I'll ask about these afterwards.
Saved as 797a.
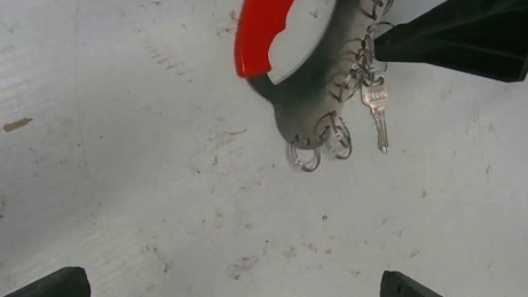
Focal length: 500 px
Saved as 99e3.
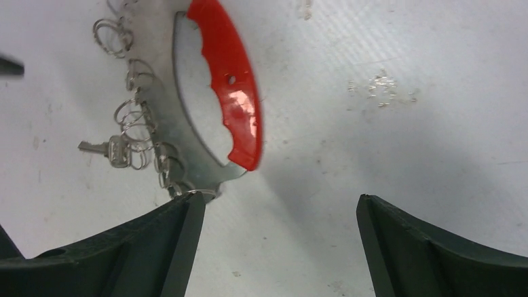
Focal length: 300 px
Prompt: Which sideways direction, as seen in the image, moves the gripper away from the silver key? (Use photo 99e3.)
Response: Right

